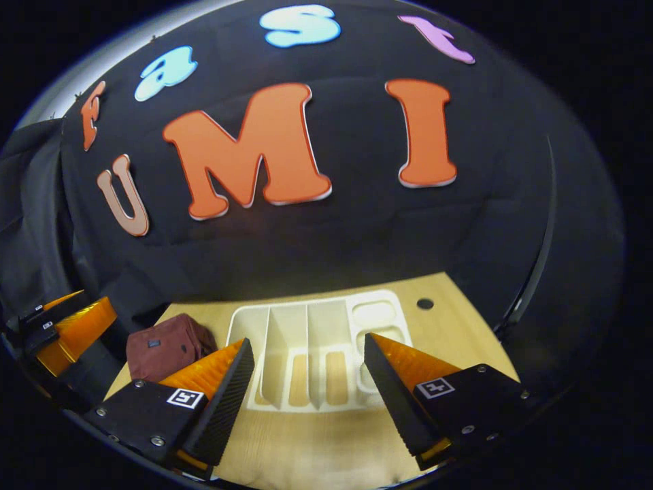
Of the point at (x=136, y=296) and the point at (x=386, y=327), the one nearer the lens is the point at (x=386, y=327).
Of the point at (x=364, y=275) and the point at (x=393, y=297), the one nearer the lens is the point at (x=393, y=297).
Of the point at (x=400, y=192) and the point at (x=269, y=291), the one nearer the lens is the point at (x=400, y=192).
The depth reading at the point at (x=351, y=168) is 45 cm.
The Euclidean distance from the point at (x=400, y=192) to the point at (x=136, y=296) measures 110 cm.
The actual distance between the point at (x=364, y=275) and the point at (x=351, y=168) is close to 36 cm.
